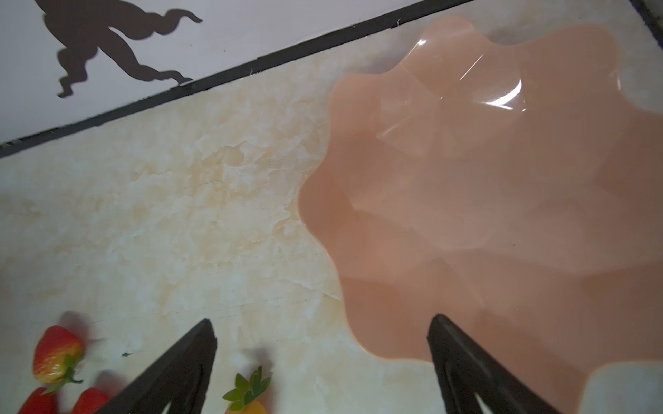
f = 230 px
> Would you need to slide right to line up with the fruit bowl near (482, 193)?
yes
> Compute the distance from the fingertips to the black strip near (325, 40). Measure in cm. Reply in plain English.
33.5 cm.
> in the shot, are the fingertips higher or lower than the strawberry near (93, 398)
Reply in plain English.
In the shot, the fingertips appear higher than the strawberry near (93, 398).
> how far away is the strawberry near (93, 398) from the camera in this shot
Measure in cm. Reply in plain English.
The strawberry near (93, 398) sits about 23.7 cm away.
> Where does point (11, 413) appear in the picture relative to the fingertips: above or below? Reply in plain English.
In the picture, point (11, 413) is below the fingertips.
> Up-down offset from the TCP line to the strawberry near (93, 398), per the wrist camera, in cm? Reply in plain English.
Around 18.8 cm down, I think.
